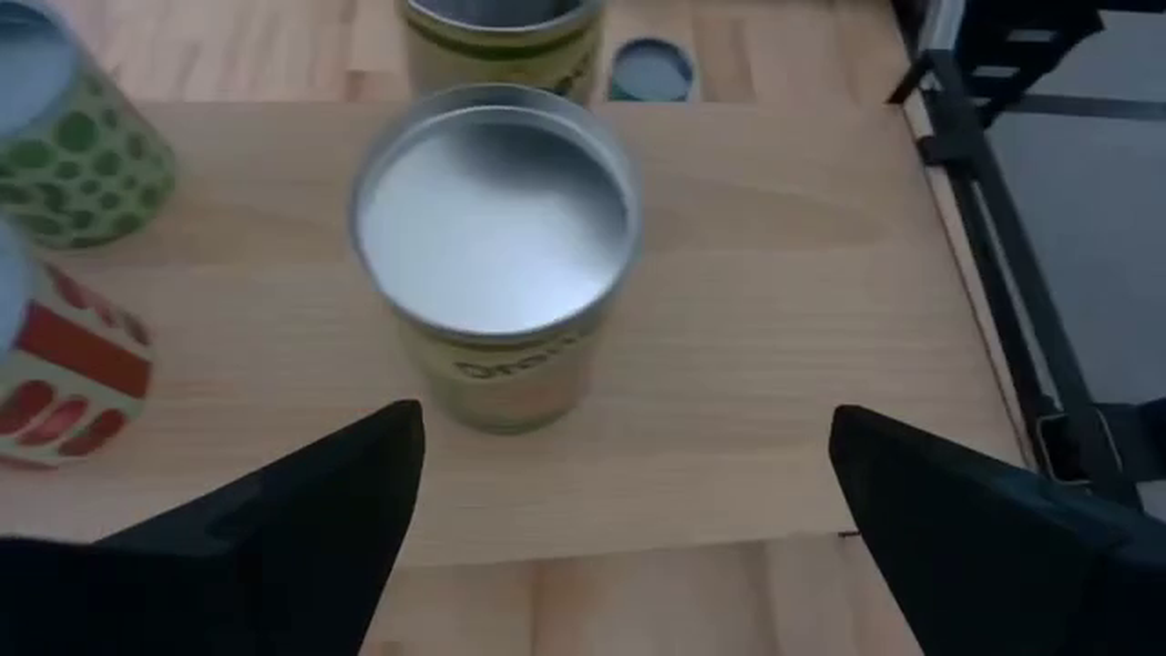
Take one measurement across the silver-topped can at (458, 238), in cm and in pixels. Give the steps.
Physical size ≈ 6.3 cm
Endpoints: (353, 198), (613, 299)
Size in pixels = √((613 − 353)² + (299 − 198)²) = 279 px
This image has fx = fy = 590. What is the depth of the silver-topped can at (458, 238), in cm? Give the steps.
Depth = focal length × physical size ÷ size in pixels = 590 × 6.3 ÷ 279 = 13.3 cm
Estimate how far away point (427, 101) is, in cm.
14.3
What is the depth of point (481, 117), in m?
0.14
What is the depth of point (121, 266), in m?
0.22
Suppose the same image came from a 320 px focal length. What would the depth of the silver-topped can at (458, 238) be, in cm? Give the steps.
Depth = focal length × physical size ÷ size in pixels = 320 × 6.3 ÷ 279 = 7.2 cm
